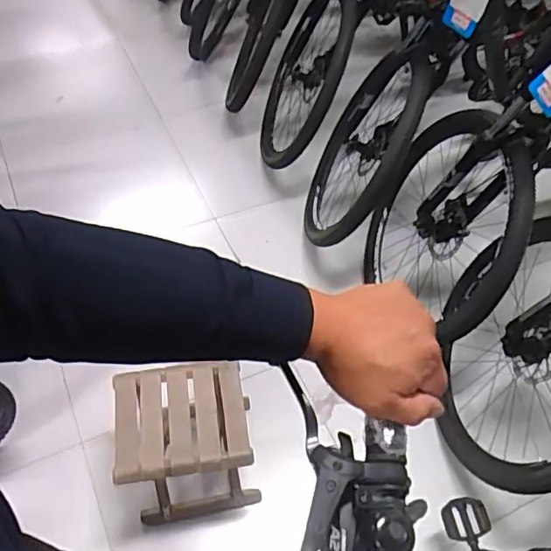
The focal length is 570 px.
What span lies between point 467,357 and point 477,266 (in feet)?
0.789

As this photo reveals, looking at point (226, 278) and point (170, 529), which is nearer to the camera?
point (226, 278)

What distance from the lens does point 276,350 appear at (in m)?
0.419

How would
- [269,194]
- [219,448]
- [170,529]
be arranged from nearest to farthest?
[219,448] → [170,529] → [269,194]

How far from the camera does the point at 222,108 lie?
2160 millimetres

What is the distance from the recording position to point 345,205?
1797mm

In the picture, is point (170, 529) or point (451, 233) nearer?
point (170, 529)

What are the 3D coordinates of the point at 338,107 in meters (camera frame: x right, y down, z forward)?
(0.249, -0.662, 2.230)

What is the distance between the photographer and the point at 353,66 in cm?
208.4

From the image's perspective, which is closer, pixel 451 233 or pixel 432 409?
pixel 432 409

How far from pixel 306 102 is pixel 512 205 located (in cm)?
89.9

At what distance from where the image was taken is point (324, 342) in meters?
0.423

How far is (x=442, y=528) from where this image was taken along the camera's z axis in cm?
133.0

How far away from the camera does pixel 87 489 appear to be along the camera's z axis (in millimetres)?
1430

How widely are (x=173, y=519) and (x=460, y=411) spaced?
772mm

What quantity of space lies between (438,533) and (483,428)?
10.71 inches

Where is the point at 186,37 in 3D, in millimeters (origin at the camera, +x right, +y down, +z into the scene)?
(-379, -1016, 2419)

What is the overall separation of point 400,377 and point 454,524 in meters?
1.011

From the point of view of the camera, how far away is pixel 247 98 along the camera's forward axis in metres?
2.033

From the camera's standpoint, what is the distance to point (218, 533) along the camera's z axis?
4.413 feet

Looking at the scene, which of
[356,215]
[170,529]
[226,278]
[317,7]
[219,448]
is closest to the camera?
[226,278]

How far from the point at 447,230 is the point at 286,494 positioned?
0.806 meters

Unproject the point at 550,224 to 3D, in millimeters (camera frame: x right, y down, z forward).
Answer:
(658, -122, 1357)
